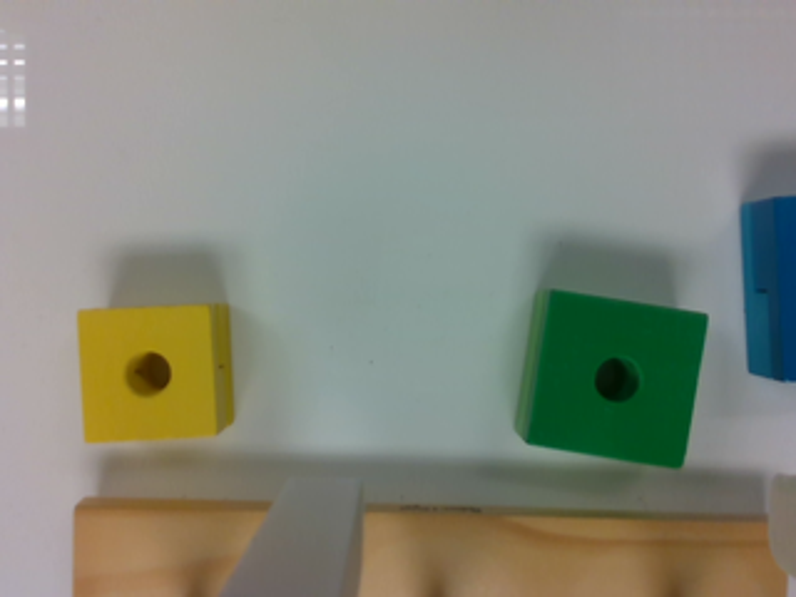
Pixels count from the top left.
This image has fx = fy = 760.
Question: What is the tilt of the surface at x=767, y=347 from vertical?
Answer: about 3°

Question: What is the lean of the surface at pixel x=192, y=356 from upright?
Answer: about 88°

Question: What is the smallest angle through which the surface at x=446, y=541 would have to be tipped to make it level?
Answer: about 2°

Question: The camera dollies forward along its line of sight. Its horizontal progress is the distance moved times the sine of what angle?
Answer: about 1°

